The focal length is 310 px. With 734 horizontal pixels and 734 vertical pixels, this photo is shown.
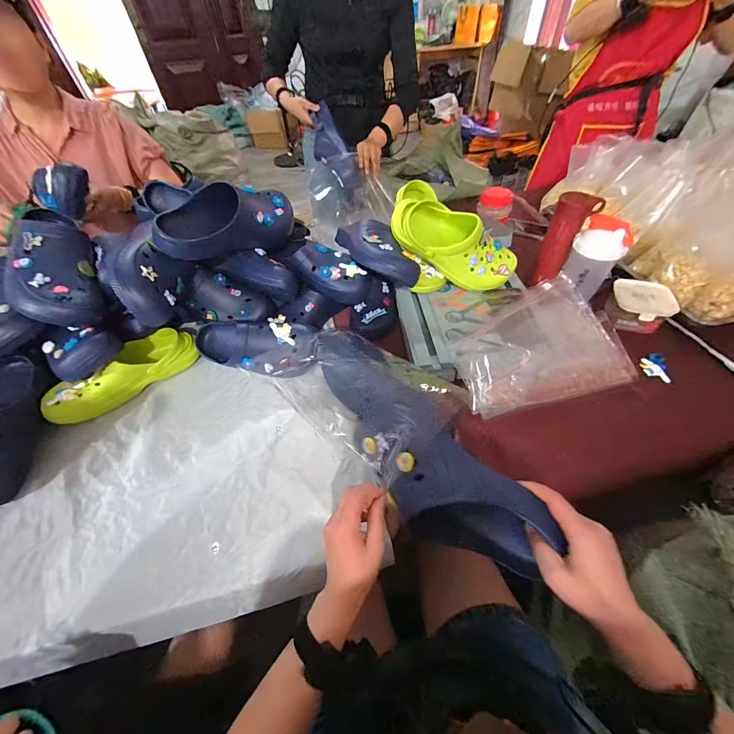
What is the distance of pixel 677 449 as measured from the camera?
0.652m

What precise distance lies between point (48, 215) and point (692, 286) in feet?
4.567

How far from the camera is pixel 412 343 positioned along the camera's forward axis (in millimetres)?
629

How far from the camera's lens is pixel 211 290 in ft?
2.309

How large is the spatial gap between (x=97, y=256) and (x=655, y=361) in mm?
1143

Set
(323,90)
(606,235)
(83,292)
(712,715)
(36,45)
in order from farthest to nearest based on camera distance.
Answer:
1. (323,90)
2. (36,45)
3. (606,235)
4. (83,292)
5. (712,715)

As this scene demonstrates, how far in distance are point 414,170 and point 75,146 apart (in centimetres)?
110.1

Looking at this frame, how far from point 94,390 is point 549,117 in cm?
179.0

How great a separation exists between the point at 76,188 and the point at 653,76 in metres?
1.740

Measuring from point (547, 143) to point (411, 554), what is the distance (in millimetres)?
1568

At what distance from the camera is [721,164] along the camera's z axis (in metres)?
0.872

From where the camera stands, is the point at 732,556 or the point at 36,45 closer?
the point at 732,556

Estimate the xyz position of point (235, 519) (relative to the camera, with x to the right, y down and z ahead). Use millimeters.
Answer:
(-206, 241, 493)

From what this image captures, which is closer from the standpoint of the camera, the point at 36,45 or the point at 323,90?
the point at 36,45

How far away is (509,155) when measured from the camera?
7.524 feet

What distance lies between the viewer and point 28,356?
0.592 metres

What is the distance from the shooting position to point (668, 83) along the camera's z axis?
45.94 inches

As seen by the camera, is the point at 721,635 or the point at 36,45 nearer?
the point at 721,635

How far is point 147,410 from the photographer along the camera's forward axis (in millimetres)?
639

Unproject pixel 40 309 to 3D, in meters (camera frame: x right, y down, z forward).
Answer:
(-0.551, -0.098, 0.529)

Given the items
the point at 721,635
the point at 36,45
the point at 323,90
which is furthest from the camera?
the point at 323,90

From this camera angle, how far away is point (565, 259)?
73.3cm

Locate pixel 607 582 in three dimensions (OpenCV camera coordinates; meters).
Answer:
(0.233, 0.209, 0.304)
